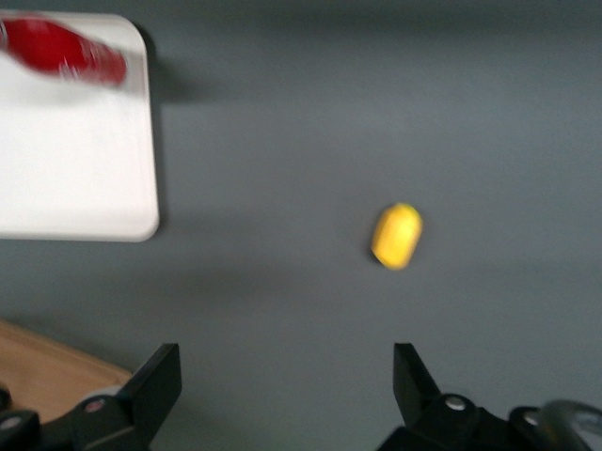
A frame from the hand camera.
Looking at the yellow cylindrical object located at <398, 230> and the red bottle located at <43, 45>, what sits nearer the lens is the red bottle.
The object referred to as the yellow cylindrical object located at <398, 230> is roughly 8.5 cm long.
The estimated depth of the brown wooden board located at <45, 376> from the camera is 44.2 cm.
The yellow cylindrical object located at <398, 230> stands 4.1 cm high.
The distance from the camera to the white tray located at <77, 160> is 45.7 cm.
